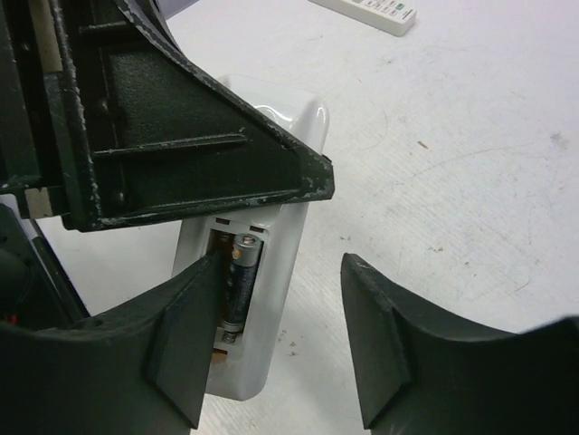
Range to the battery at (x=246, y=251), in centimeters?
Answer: 13.4 cm
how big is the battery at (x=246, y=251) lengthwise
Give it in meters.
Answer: 0.044 m
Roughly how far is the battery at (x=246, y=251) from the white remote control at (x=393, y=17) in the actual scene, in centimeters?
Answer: 41.2 cm
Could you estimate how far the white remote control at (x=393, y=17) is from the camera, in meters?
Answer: 0.426 m
